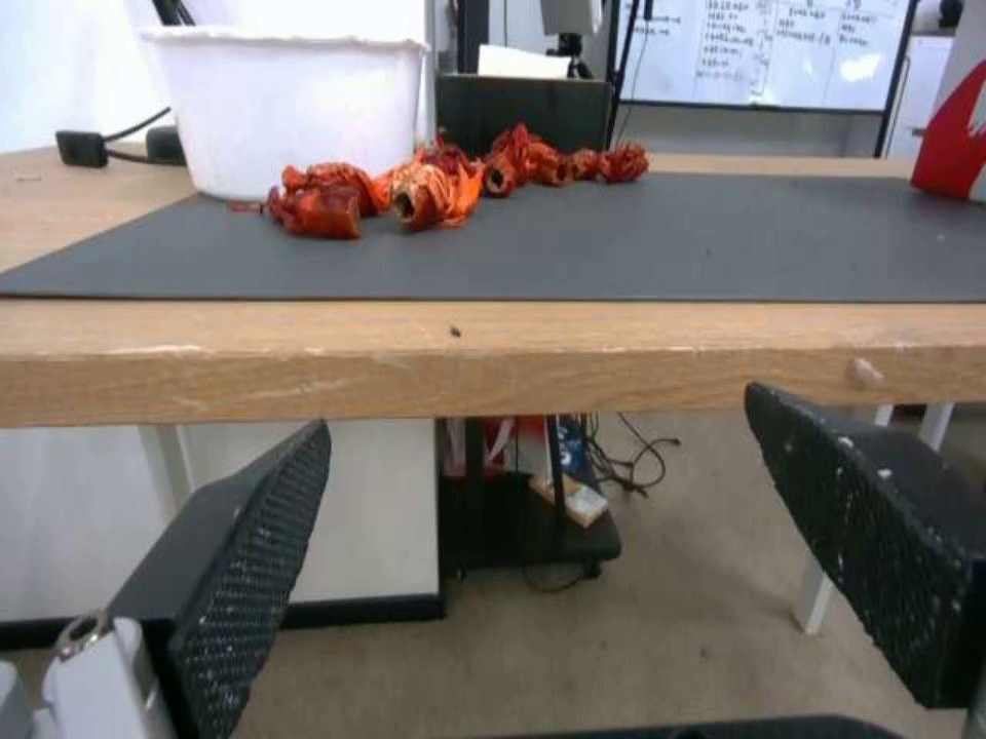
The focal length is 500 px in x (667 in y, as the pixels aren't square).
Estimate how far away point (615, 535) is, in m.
1.232
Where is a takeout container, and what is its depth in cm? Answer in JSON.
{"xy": [265, 104], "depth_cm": 34.7}
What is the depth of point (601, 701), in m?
0.980
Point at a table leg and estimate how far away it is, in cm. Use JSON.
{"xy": [817, 604], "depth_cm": 108.5}
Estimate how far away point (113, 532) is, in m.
1.013
